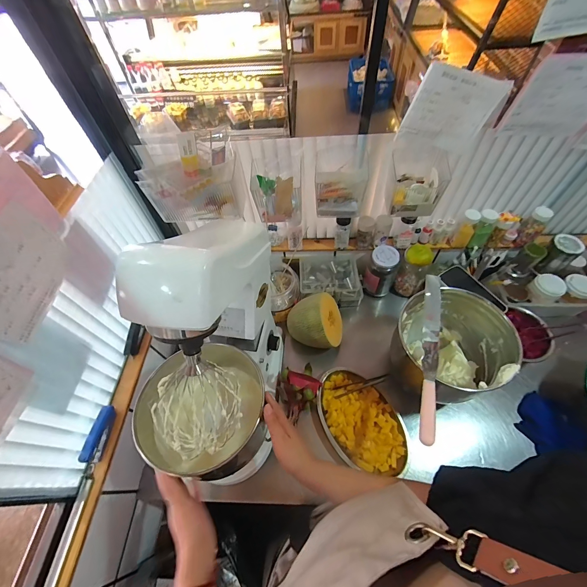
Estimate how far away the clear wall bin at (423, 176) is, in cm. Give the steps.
Endpoints: (422, 143), (422, 217)
True span ≈ 16.4 cm
Span in pixels = 217 - 143 = 74 px
Focal length ≈ 280 px
Depth = focal length * true span / span in pixels = 280 * 16.4 / 74 = 62.1 cm
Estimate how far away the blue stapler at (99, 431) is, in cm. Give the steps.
Endpoints: (111, 405), (86, 464)
True span ≈ 12.7 cm
Span in pixels = sqrt((111 - 86)^2 + (464 - 405)^2) = 64 px
Depth = focal length * true span / span in pixels = 280 * 12.7 / 64 = 55.6 cm
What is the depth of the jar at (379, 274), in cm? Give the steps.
Endpoints: (389, 245), (373, 297)
True span ≈ 16.1 cm
Span in pixels = sqrt((389 - 373)^2 + (297 - 245)^2) = 54 px
Depth = focal length * true span / span in pixels = 280 * 16.1 / 54 = 83.5 cm
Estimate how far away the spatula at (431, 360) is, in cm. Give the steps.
Endpoints: (433, 275), (425, 445)
True span ≈ 33.8 cm
Span in pixels = sqrt((433 - 425)^2 + (445 - 275)^2) = 170 px
Depth = focal length * true span / span in pixels = 280 * 33.8 / 170 = 55.7 cm
